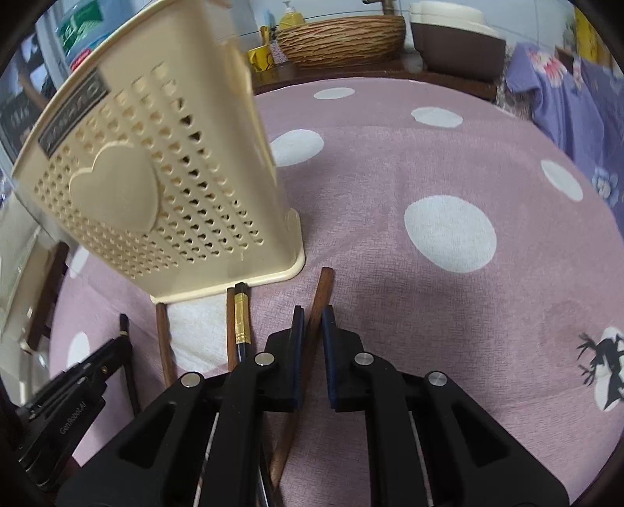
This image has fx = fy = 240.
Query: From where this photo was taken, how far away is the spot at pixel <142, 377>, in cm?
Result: That's 12.6 centimetres.
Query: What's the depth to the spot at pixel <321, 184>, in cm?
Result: The camera is 19.8 centimetres from the spot at pixel <321, 184>.
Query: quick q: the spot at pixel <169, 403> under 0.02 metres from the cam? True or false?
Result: False.
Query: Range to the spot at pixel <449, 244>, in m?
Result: Maybe 0.139 metres.
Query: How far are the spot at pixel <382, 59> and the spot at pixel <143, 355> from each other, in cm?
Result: I'd say 73.6 centimetres.
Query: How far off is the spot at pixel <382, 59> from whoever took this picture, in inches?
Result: About 18.1 inches.
